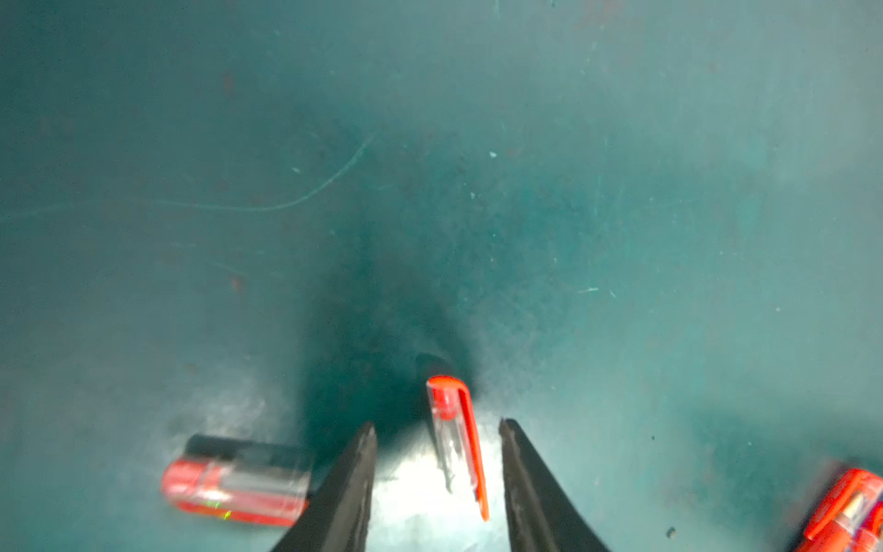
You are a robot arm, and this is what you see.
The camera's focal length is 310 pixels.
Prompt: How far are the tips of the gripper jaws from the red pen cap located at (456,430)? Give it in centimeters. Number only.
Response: 0.8

